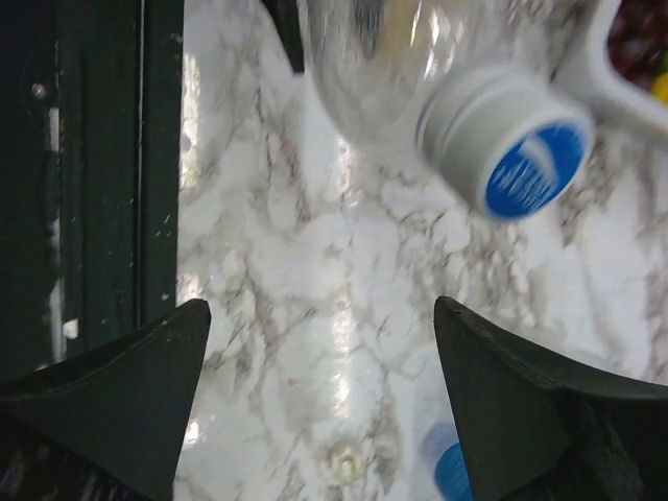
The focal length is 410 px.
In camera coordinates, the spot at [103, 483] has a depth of 0.082 m.
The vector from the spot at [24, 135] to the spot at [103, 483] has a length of 0.368 m.
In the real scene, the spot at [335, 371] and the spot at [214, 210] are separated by 0.189 m, point to point.
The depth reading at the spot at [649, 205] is 0.419 m.
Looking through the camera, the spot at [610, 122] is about 0.400 m away.
